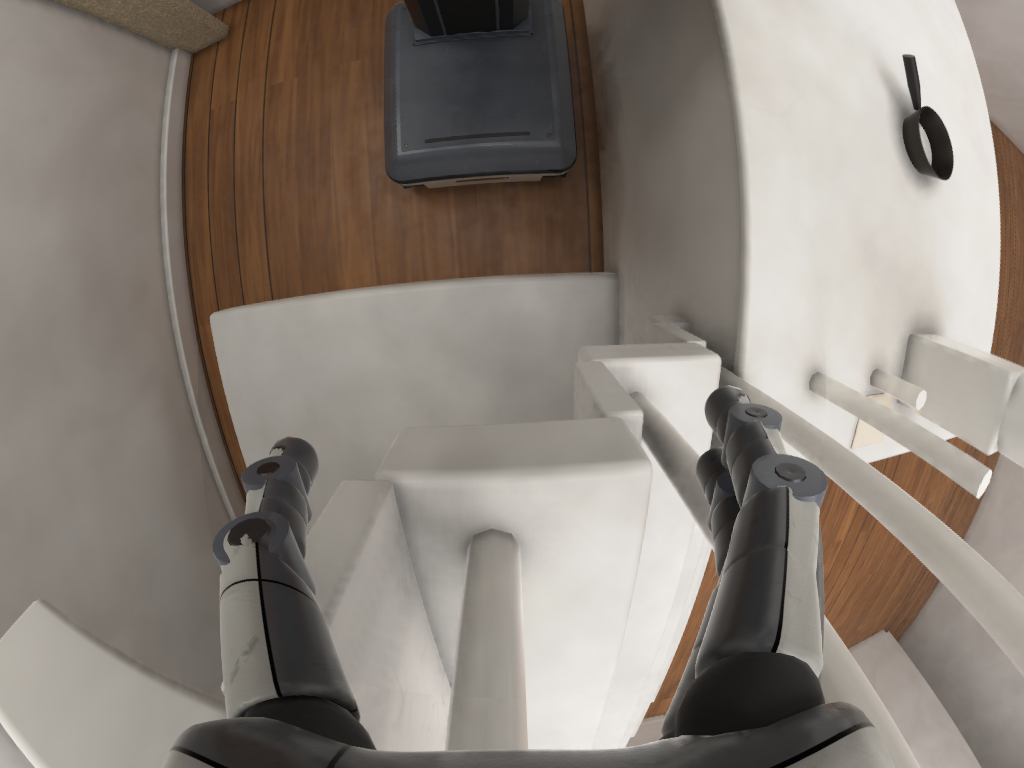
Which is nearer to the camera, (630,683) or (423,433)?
(423,433)

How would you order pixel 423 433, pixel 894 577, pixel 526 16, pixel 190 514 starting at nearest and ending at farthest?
pixel 423 433, pixel 526 16, pixel 190 514, pixel 894 577

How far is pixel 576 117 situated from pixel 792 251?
0.90 m

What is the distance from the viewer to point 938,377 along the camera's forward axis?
351 millimetres

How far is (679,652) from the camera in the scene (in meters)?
1.78

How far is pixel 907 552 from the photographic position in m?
1.69

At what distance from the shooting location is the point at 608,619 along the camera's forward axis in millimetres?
238

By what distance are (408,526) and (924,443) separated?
0.46 metres

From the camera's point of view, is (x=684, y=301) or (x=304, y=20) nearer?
(x=684, y=301)

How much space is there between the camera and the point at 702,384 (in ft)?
1.31

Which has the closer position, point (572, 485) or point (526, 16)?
point (572, 485)

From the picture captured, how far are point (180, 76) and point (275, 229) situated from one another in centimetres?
85.8

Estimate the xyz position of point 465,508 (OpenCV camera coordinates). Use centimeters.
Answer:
(-2.5, 6.6, 20.5)

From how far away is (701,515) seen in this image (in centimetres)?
22.0

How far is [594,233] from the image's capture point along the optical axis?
43.88 inches

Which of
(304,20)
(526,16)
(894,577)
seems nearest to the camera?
(526,16)

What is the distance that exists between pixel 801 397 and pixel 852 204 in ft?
0.91

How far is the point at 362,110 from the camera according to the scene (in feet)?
3.20

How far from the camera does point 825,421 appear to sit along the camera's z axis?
1.485ft

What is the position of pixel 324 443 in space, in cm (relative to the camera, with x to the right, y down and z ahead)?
(-57.6, 18.3, 112.7)

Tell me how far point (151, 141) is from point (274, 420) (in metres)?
1.14

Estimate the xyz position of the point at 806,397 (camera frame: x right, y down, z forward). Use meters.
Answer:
(0.399, 0.018, 0.440)

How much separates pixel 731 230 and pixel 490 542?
18.02 inches
